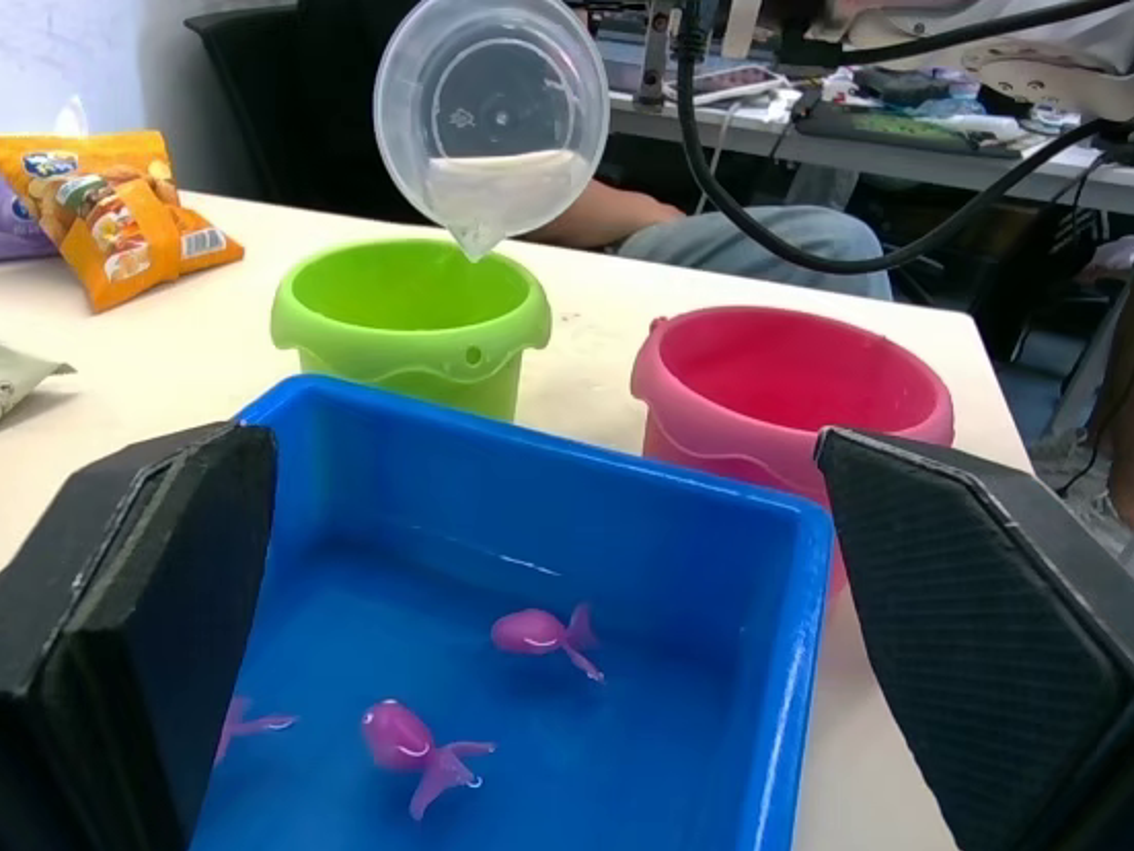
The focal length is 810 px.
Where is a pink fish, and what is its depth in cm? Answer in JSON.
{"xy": [531, 632], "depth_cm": 28.3}
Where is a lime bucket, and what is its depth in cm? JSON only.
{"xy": [389, 338], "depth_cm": 32.6}
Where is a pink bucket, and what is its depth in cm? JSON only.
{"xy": [754, 371], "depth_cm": 38.1}
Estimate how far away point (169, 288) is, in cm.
60.5
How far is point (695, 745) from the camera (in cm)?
25.9
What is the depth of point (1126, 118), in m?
0.317
